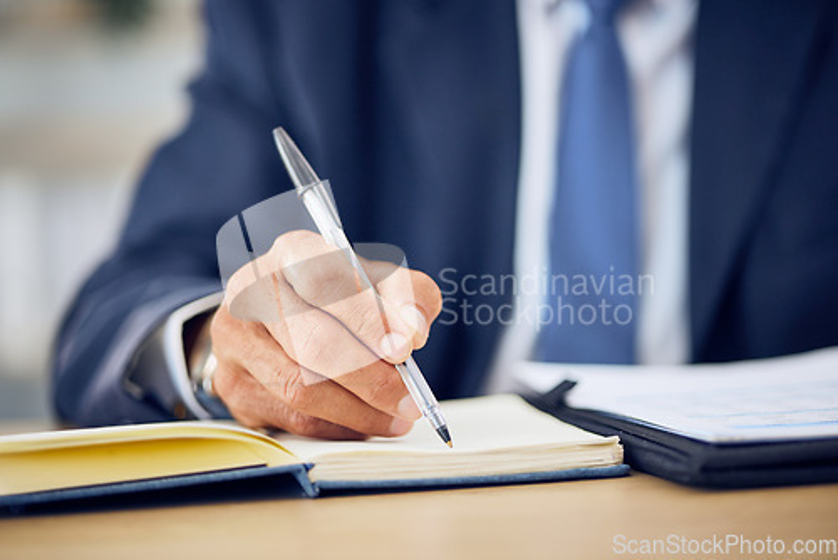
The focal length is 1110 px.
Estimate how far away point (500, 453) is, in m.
0.410
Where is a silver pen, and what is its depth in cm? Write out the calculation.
Location: (341, 242)
Edge pixels: (277, 128), (451, 446)
Size in pixels = √((451 - 277)² + (446 - 128)²) = 362 px
Physical size ≈ 14.2 cm
Distance from the camera = focal length · physical size / size in pixels = 1110 · 14.2 / 362 = 43.5 cm
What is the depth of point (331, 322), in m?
0.421
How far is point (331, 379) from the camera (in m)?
0.436
